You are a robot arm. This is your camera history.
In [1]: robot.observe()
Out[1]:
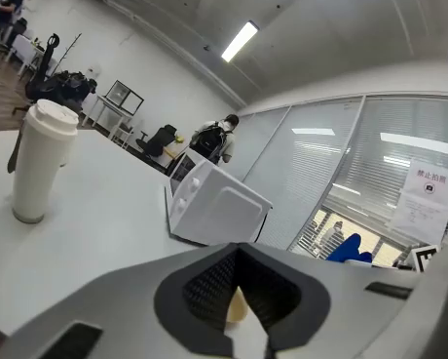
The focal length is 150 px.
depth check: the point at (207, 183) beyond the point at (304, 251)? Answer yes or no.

No.

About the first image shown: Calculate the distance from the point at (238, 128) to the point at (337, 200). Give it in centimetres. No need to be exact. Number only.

274

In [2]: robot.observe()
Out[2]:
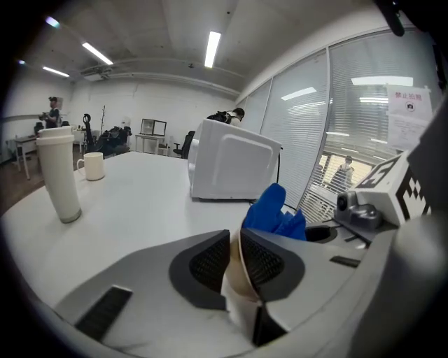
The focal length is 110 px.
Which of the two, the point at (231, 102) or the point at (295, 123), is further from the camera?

point at (231, 102)

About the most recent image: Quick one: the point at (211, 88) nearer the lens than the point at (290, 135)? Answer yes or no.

No.

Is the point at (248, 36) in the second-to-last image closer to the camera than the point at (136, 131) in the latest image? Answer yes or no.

Yes.

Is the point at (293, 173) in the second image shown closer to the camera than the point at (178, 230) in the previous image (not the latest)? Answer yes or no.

No.

